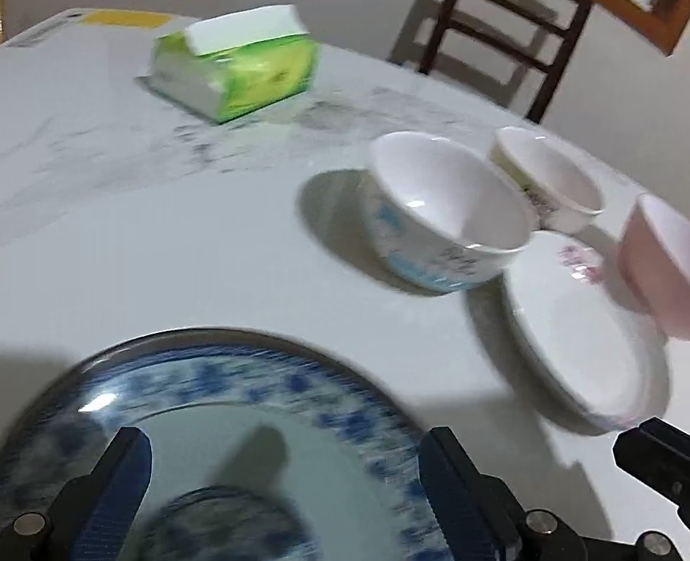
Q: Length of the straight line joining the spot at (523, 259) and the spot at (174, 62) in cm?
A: 32.0 centimetres.
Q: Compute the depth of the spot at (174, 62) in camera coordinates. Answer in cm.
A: 32.4 centimetres.
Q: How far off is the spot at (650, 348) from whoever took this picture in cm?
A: 29.9 centimetres.
